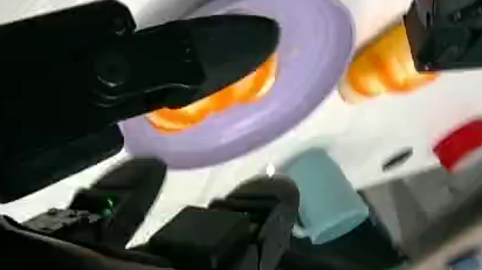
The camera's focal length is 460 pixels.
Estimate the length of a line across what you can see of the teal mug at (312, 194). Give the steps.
Physical span ≈ 11.8 cm
Edge pixels: (289, 162), (341, 235)
Span in the image = √((341 - 289)² + (235 - 162)²) = 90 px
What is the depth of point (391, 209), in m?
1.859
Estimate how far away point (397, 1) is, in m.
0.375
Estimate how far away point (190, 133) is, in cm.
40.4
